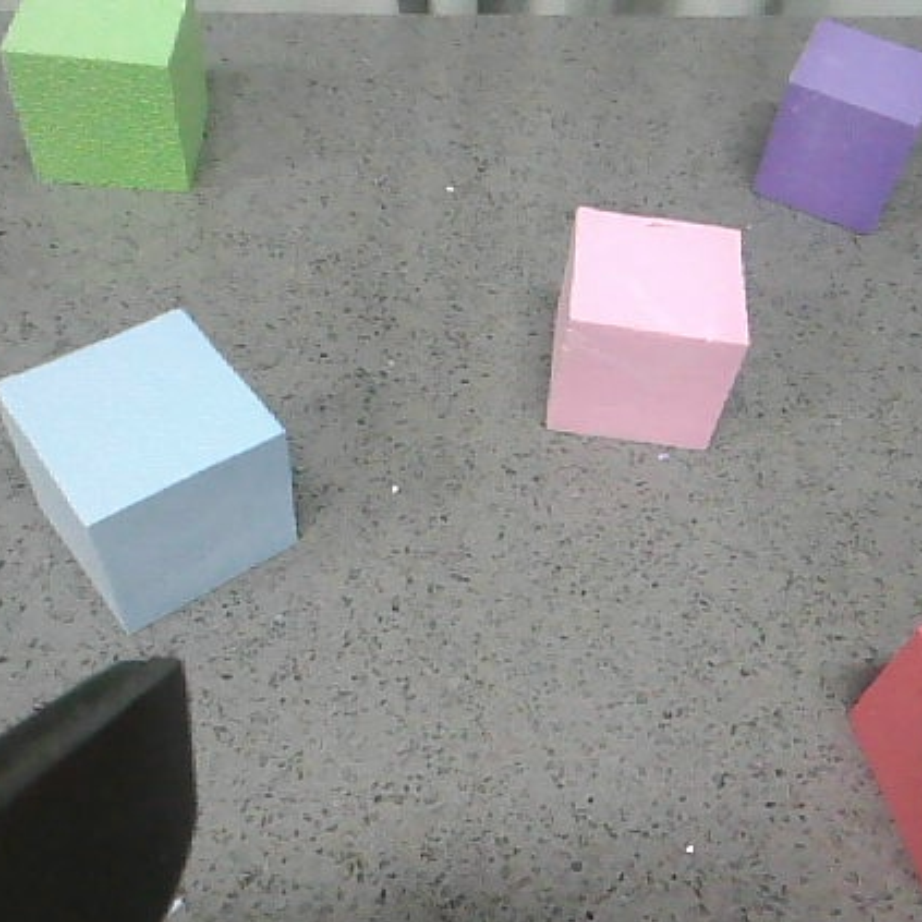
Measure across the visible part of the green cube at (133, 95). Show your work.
Real size: about 8.0 cm
Endpoints: (11, 95), (208, 95)
Size in the image = 208 - 11 = 197 px
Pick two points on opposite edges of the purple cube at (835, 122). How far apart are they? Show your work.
Real size: about 5.9 cm
Endpoints: (782, 103), (911, 150)
Size in the image = sqrt((911 - 782)^2 + (150 - 103)^2) = 137 px
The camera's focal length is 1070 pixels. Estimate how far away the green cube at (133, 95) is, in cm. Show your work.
Depth = focal length * real size / size in the image = 1070 * 8.0 / 197 = 43.5 cm
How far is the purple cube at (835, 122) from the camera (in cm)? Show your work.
Depth = focal length * real size / size in the image = 1070 * 5.9 / 137 = 46.1 cm
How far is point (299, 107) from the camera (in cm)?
50.1
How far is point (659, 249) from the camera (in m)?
0.384
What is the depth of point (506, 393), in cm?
41.2
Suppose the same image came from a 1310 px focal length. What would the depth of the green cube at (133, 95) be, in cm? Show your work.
Depth = focal length * real size / size in the image = 1310 * 8.0 / 197 = 53.2 cm
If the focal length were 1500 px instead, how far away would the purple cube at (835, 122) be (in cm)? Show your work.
Depth = focal length * real size / size in the image = 1500 * 5.9 / 137 = 64.6 cm
